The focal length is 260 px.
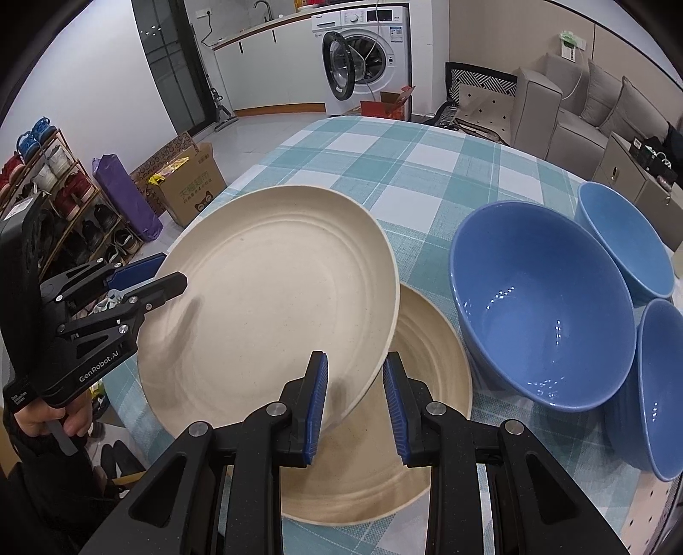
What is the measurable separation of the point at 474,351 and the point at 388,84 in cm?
168.0

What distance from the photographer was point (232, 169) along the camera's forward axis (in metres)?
1.331

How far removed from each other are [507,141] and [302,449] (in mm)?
1838

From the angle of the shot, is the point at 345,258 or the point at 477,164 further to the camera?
the point at 477,164

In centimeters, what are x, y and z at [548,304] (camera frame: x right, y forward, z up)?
(17.7, 19.1, -0.8)

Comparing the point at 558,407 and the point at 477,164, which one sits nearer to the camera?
the point at 558,407

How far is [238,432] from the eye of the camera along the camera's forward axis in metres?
0.068

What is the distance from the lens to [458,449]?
5.7 cm

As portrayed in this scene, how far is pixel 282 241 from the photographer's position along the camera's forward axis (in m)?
0.186

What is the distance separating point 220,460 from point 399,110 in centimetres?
162.8

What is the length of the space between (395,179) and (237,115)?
2.643 metres

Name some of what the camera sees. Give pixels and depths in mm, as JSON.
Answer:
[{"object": "checked tablecloth", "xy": [383, 162], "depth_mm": 368}, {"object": "big bowl", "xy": [541, 307], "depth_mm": 194}]

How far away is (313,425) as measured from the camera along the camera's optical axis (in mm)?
75

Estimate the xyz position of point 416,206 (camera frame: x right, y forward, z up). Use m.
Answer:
(0.078, 0.304, 0.110)

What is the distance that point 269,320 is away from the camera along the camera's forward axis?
0.161 metres

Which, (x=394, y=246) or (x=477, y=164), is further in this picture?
(x=477, y=164)

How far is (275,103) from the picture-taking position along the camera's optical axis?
173.5 centimetres

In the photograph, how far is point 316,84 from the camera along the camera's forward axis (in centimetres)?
144.8
